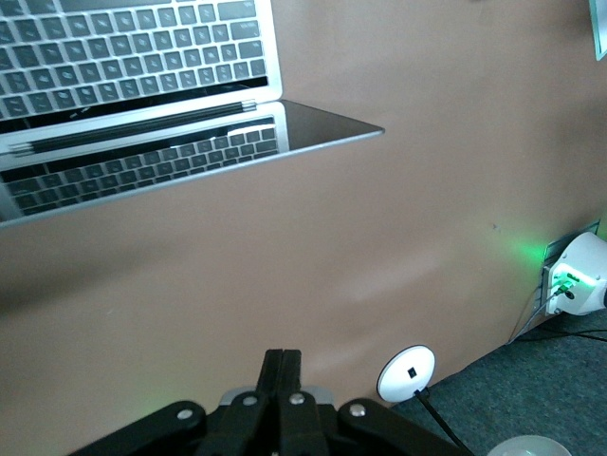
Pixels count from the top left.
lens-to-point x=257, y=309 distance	52.8 cm
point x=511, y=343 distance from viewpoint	92.2 cm
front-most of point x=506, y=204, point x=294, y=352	point x=294, y=352
